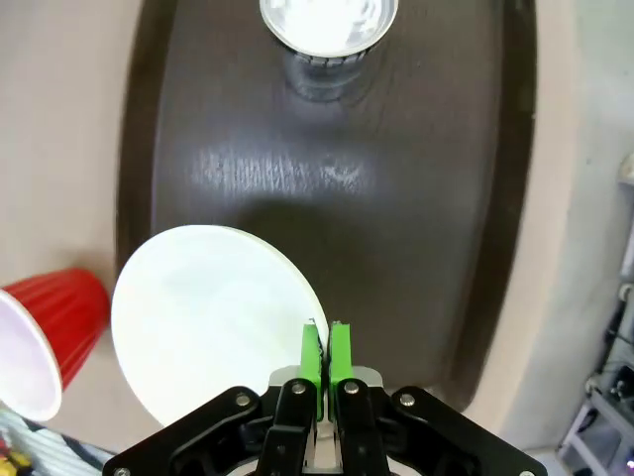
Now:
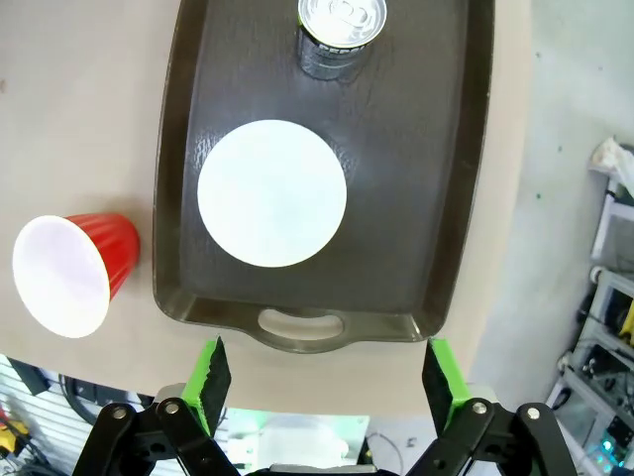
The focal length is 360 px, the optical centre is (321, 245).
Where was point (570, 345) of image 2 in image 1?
[597, 366]
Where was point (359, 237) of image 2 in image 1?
[371, 301]
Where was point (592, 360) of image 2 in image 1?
[620, 382]
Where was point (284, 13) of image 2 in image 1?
hidden
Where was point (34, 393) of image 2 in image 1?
[33, 430]
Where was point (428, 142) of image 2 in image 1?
[459, 178]
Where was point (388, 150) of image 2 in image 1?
[408, 191]
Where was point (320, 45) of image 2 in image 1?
[296, 55]
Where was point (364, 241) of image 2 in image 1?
[377, 305]
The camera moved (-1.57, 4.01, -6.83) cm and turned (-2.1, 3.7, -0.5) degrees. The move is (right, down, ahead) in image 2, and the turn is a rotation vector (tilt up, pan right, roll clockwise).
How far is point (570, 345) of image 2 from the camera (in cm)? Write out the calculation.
Match in image 1: (597, 366)
Lens distortion: too large to triangulate
Estimated depth ≈ 159.2 cm
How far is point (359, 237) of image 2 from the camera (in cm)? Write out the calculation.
Match in image 1: (371, 301)
Lens distortion: small
Without the rotation = (371, 301) rotated by (2.1, -3.7, 0.5) degrees = (347, 288)
Disparity in y = 288 - 237 = 51 px
Pixels from centre = 288 - 245 = 43 px
Depth = (focal length × move down - pixels from centre × move ahead) / disparity = (360 × 4.01 - 43 × (-6.83)) / 51 = (1443.6 - (-293.69)) / 51 = 1737.29 / 51 = 34.1 cm
